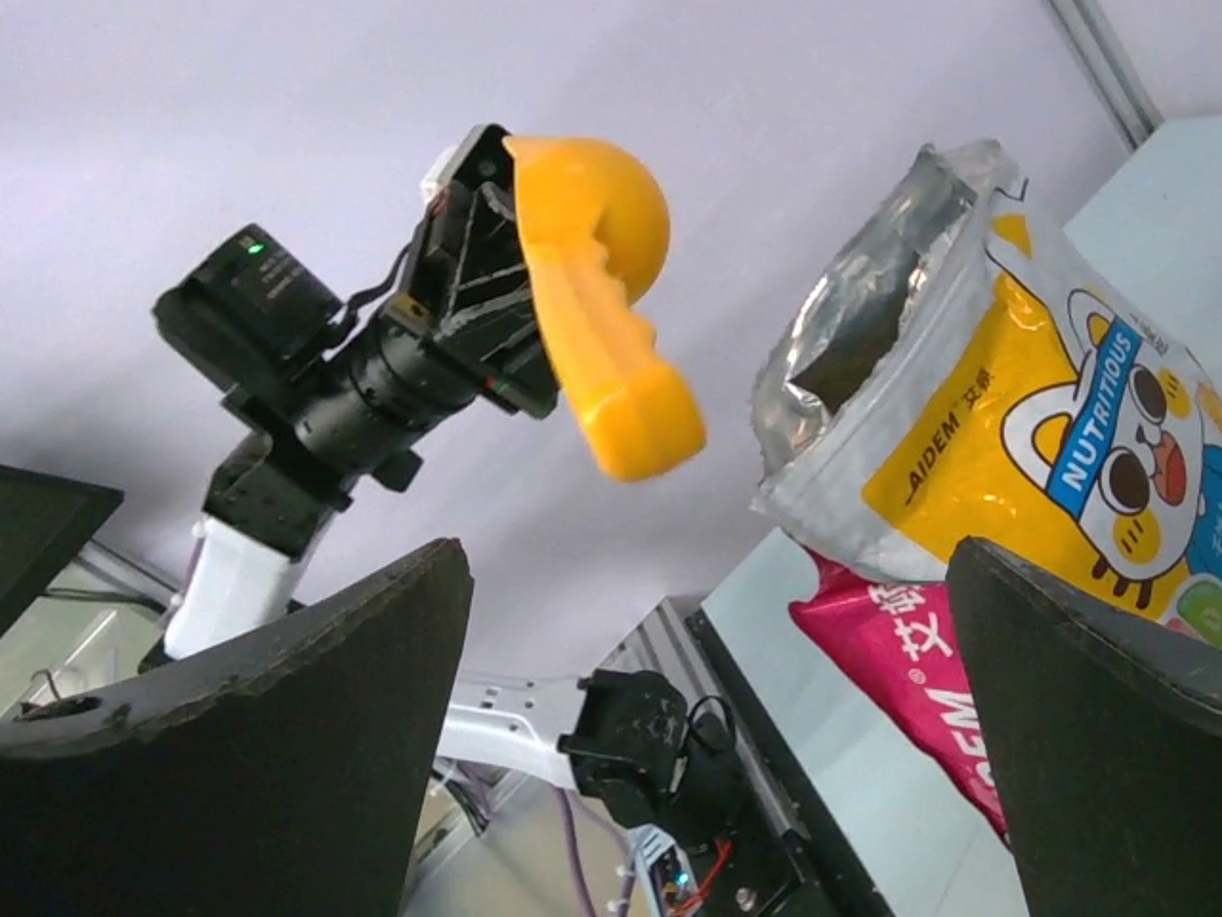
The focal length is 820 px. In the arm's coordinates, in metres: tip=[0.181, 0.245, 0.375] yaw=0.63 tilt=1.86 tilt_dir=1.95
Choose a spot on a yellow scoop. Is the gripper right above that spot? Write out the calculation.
Yellow scoop: pixel (589, 201)
Spot straight below the gripper: below the image
Gap right in the image ≈ -0.004 m
Gap up in the image ≈ 0.128 m
Image right, in the arm's axes = (cos(yaw), sin(yaw)) = (cos(0.63), sin(0.63)) = (0.808, 0.589)
Image up, in the arm's axes = (-sin(yaw), cos(yaw)) = (-0.589, 0.808)
Move = gap right × image right + gap up × image up = -0.004 × (0.808, 0.589) + 0.128 × (-0.589, 0.808) = (-0.079, 0.101) m
Goal = tip + move = (0.181, 0.245) + (-0.079, 0.101) = (0.102, 0.346) m
Length of the move = √((-0.079)² + 0.101²) = 0.128 m
Lined up (within 0.02 m)? 0.128 ≥ 0.02, so no
